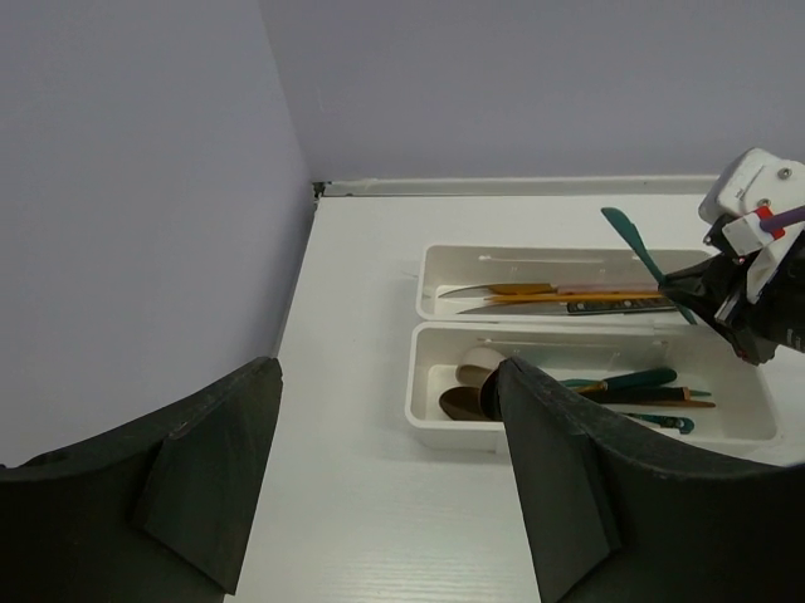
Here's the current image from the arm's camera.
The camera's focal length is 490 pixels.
Input: tool tip to the beige spoon at (478, 369), distance please
Roughly is fine.
Output: Approximately 27 cm.
Input: how far is the brown spoon at (459, 402) away from the gripper tips
Roughly is fine.
Output: Approximately 27 cm.
